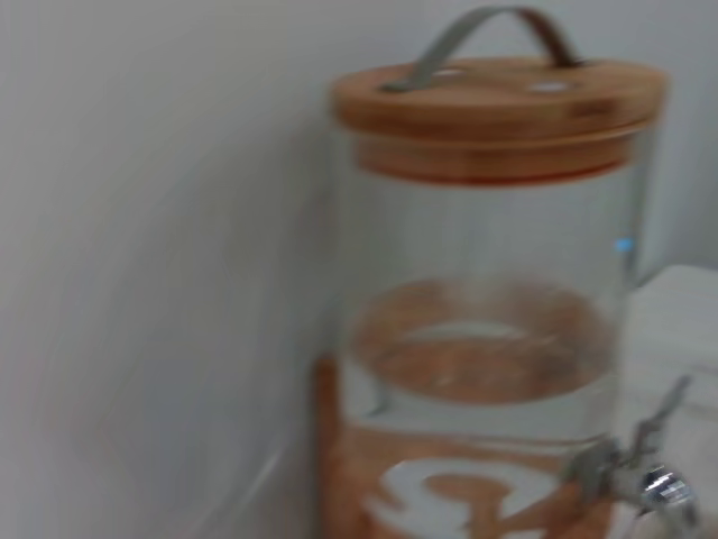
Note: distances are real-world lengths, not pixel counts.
dist the spot at [92, 279] to the spot at [643, 20]? Answer: Approximately 0.554 meters.
dist the spot at [310, 89] to the spot at [259, 204]? Answer: Approximately 0.069 meters.
dist the spot at [45, 100] to the spot at [49, 411]? Answer: Approximately 0.147 meters.
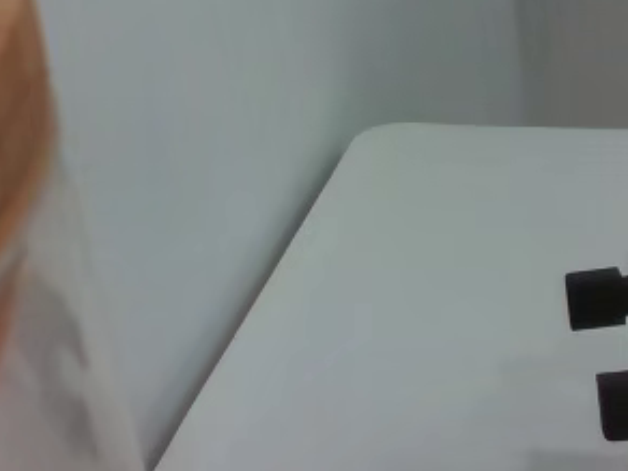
dist the table located at [476, 360] to the spot at [138, 192]? Answer: Approximately 0.162 meters.
dist the spot at [188, 459] to the spot at [474, 112]? Answer: Approximately 0.564 meters.
dist the spot at [566, 80] to the spot at [364, 56]? Answer: Approximately 0.254 meters.
